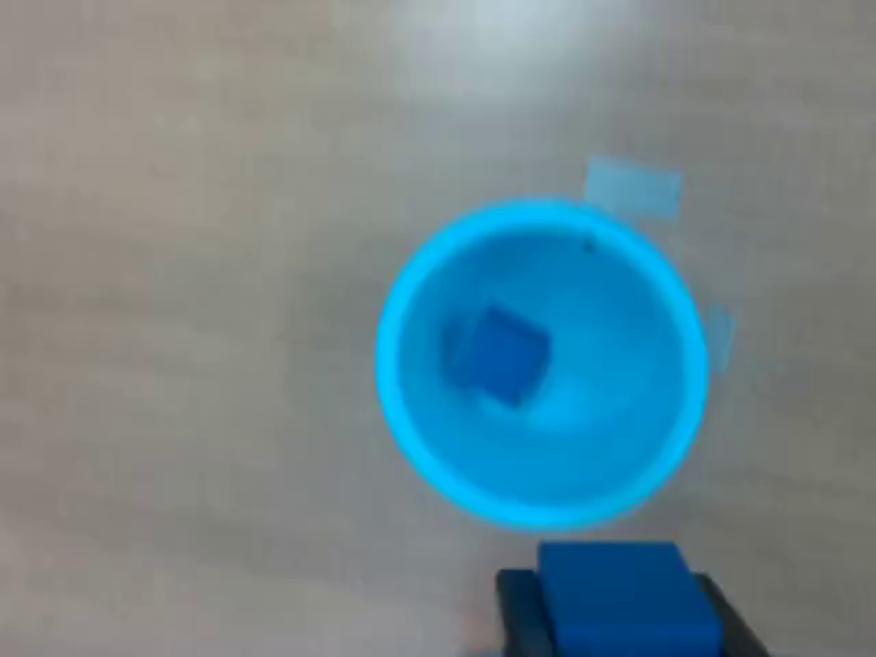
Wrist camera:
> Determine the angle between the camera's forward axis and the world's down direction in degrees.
Around 18 degrees
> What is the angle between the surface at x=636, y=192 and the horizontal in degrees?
Around 1 degree
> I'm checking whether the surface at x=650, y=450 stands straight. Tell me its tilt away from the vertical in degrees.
Around 5 degrees
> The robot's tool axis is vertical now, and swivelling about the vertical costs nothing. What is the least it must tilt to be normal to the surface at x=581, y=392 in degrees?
Around 6 degrees
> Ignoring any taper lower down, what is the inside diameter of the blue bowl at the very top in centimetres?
Around 9.2 centimeters
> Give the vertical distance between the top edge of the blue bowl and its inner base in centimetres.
Around 6.8 centimeters
